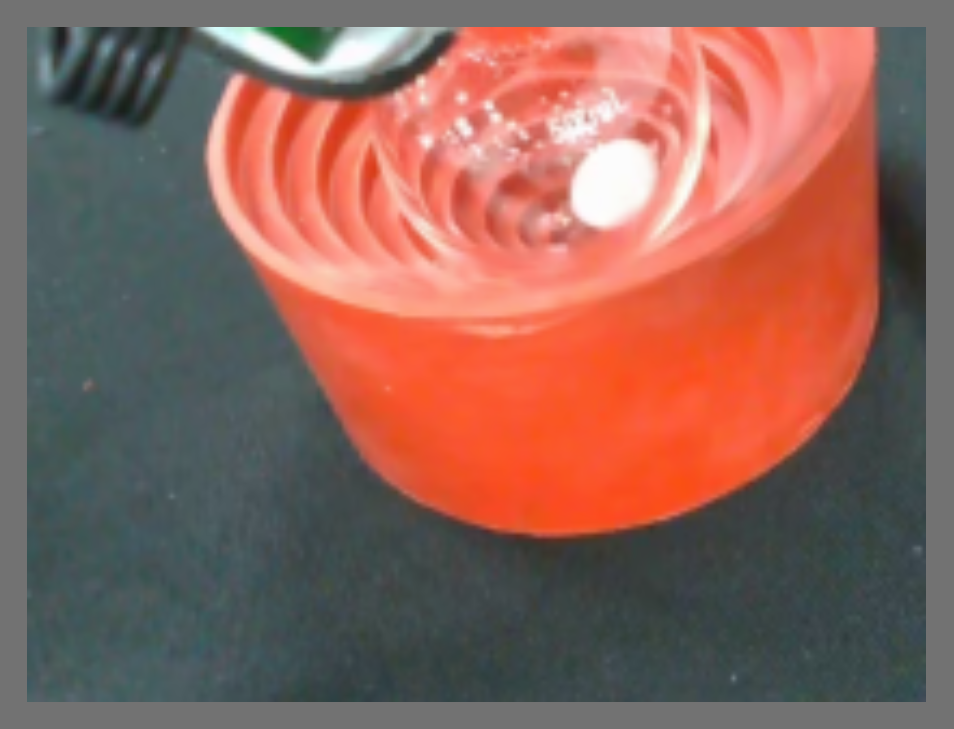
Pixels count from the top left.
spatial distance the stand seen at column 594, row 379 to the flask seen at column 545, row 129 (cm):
3.4
